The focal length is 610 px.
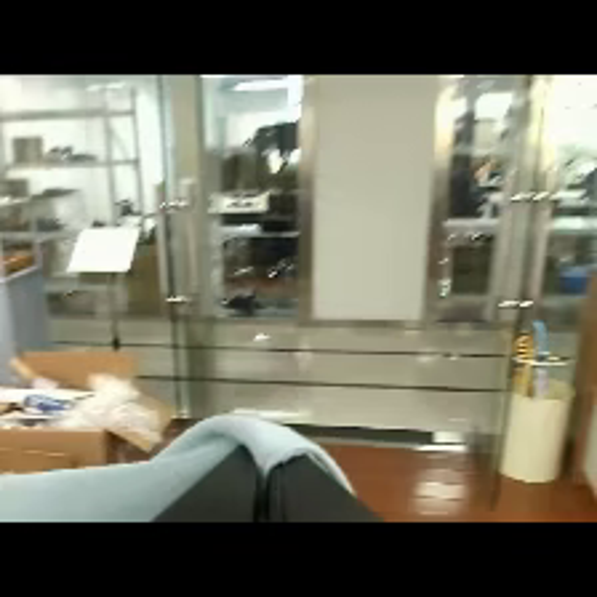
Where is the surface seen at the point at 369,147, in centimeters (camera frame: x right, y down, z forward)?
(33.5, -56.2, 186.1)

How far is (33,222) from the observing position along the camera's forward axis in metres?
2.068

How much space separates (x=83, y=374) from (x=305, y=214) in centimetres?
86.8

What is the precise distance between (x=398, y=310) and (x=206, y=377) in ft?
2.146

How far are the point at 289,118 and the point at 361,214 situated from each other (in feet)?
1.215

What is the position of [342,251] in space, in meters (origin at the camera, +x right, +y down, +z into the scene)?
(0.269, -0.260, 1.970)

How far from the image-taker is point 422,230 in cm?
189.0

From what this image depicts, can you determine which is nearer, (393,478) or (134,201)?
(393,478)

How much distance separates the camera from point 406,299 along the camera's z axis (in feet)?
6.408

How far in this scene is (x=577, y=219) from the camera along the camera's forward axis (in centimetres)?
157.0

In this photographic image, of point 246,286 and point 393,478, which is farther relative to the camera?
point 246,286

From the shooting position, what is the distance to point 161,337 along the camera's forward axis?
2124 mm

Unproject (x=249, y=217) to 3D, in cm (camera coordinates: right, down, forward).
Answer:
(-3.2, -37.6, 199.1)

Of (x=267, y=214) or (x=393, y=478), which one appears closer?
(x=393, y=478)

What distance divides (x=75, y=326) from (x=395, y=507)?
1334 mm

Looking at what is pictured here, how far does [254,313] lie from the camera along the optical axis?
206.9cm

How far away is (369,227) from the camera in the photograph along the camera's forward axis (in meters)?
1.931

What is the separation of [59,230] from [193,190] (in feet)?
1.574

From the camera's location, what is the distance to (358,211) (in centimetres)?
192.5

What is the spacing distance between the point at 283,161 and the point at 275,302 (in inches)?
17.96

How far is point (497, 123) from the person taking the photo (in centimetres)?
165.8
